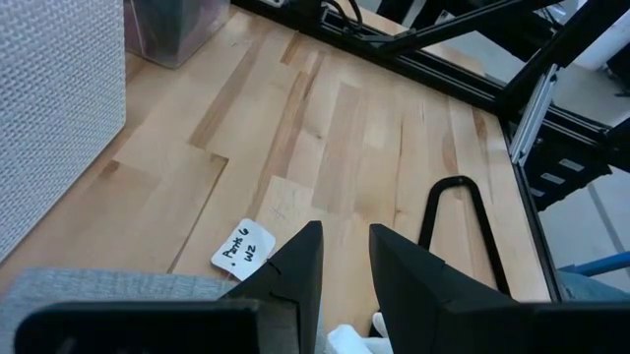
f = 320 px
Along the gripper's forward direction, how far do the fingertips have left to the small paper tag at 242,245? Answer in m. Digits only.
0.136

Would the gripper have to move left or right to meet the small paper tag at 242,245?
left

Please report the up or down distance, in the wrist camera image, between the gripper's pointing line and the small paper tag at 242,245. Answer in m.
down 0.087

